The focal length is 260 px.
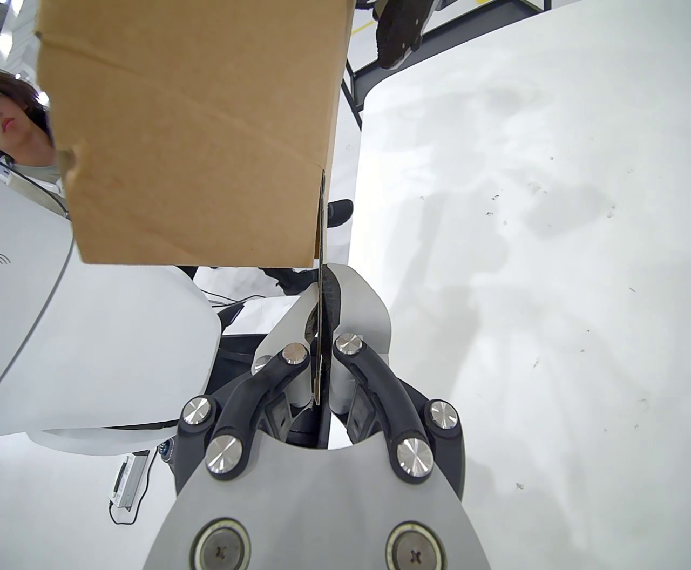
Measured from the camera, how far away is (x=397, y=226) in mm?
300

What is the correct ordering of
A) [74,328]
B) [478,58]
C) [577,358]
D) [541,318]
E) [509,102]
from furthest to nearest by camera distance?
[478,58] → [509,102] → [74,328] → [541,318] → [577,358]

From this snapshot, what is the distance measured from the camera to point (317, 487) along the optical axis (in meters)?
0.054

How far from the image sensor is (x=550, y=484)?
0.471 ft

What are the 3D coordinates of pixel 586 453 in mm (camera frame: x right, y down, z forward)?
(164, 108, 141)

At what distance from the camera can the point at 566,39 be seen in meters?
0.291

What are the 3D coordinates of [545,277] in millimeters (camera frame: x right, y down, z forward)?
(179, -1, 197)

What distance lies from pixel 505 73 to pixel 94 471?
7.305 feet

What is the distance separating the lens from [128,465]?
1.156 m

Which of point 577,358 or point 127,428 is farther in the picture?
point 127,428

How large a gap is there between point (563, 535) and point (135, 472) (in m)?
1.611

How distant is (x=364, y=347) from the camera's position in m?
0.084

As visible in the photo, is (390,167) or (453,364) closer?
(453,364)

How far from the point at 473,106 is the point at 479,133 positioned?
6.1cm

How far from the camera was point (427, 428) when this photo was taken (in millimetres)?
67

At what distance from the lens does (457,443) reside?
6.4 cm

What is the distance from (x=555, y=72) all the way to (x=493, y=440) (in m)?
0.418

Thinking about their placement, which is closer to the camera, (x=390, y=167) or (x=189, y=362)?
(x=189, y=362)

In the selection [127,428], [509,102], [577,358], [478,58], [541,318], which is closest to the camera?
[577,358]

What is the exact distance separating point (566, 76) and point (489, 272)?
0.282 m

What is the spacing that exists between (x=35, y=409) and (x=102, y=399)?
4.6cm

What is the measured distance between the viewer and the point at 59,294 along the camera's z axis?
211mm

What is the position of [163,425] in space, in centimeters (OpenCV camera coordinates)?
(-18.6, 16.8, 29.8)
